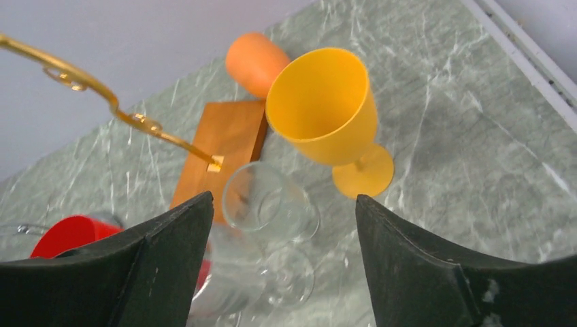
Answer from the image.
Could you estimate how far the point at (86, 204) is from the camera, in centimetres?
About 55.6 cm

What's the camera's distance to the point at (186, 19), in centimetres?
About 49.6 cm

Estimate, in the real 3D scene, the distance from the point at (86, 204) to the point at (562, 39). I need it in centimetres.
About 76.4 cm

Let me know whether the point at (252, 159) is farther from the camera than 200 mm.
Yes

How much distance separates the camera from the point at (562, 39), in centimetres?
About 32.8 cm

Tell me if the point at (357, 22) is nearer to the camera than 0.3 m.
No

